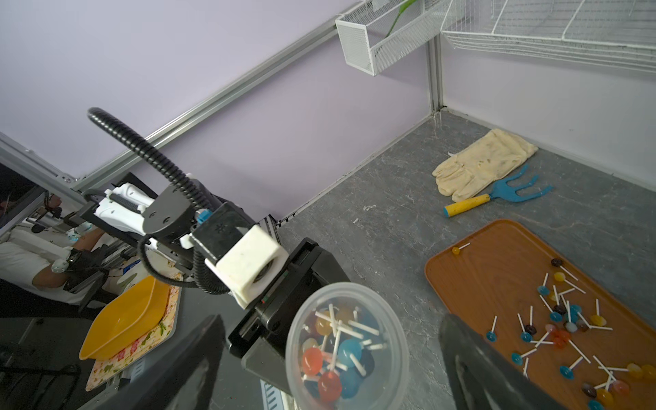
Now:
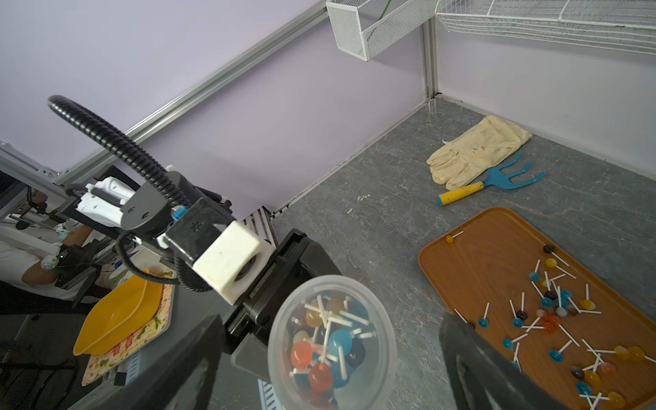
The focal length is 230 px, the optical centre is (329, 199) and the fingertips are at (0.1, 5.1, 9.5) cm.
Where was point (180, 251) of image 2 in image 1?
[204, 251]
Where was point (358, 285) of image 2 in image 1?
[372, 293]
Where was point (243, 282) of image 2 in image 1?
[260, 285]
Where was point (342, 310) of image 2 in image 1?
[352, 319]
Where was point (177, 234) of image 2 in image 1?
[203, 235]
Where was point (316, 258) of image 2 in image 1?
[328, 266]
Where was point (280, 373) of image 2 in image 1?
[297, 376]
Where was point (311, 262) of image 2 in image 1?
[322, 270]
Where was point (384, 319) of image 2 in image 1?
[398, 330]
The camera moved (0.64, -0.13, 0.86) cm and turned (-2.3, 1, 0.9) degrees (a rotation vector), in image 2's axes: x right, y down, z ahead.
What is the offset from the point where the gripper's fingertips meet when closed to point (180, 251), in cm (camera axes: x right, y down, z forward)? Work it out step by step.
Match in image 1: (204, 251)
Lens distortion: small
Without the rotation = (204, 251) rotated by (2.3, -1, -0.9) degrees = (201, 244)
Disparity in x = 201 - 180 = 21 px
Pixels from centre = 201 - 329 = -128 px
Depth = (focal length · move right - pixels from centre · move ahead) / disparity = (230 · 0.64 - (-128) · 0.86) / 21 = (147.2 - (-110.08)) / 21 = 257.28 / 21 = 12.3 cm
Right of the camera ≈ -8.1 cm
Down from the camera ≈ 2.6 cm
Offset = (right, down, depth) - fingertips = (-8.1, 2.6, 12.3) - (0.1, 5.1, 9.5) = (-8.2, -2.5, 2.8) cm
Between the fingers? no
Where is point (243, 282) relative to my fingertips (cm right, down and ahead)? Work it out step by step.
Match in image 1: (260, 285)
Lens distortion: small
Without the rotation = (260, 285) rotated by (2.3, -1, -0.9) degrees = (258, 276)
Disparity in x = 258 - 243 = 15 px
Pixels from centre = 258 - 329 = -71 px
Depth = (focal length · move right - pixels from centre · move ahead) / disparity = (230 · 0.64 - (-71) · 0.86) / 15 = (147.2 - (-61.06)) / 15 = 208.26 / 15 = 13.9 cm
Right of the camera ≈ -5.2 cm
Down from the camera ≈ 4.7 cm
Offset = (right, down, depth) - fingertips = (-5.2, 4.7, 13.9) - (0.1, 5.1, 9.5) = (-5.3, -0.4, 4.4) cm
Between the fingers? no
